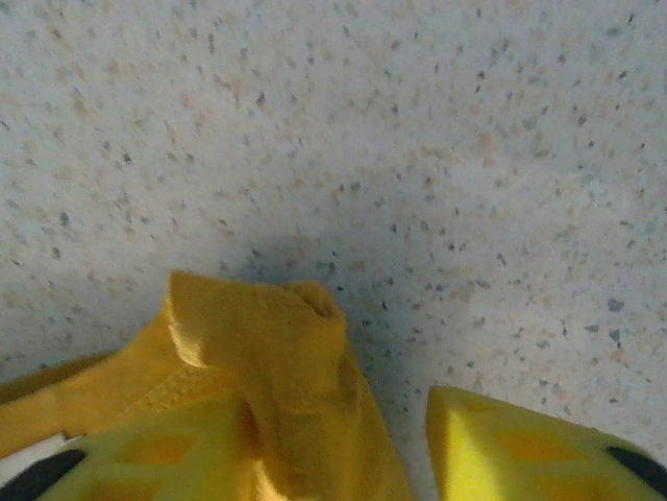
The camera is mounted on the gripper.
If I'm looking through this camera, how far away is the t-shirt at (261,354)? Use a full sentence. Judging by eye, the t-shirt at (261,354) is 9.1 cm from the camera.
What's the camera depth reading for the surface at (42,110)? Use a full sentence. Seen from the camera, the surface at (42,110) lies at a depth of 12.6 cm.
Is distance camera to the surface at (384,73) smaller than 20 cm? Reply YES or NO. YES.
please estimate depth for the surface at (153,212)
Use a full sentence. From the lens, the surface at (153,212) is about 12.6 cm away.
Tell me the distance from the camera to the surface at (542,430). Use a full sentence. In camera coordinates, the surface at (542,430) has a depth of 6.9 cm.
How far away from the viewer does the surface at (478,420) sit? Use a full sentence. Measured from the camera, the surface at (478,420) is 7.2 cm away.
What's the camera depth reading for the surface at (144,94)? Use a full sentence. The distance from the camera to the surface at (144,94) is 12.2 cm.
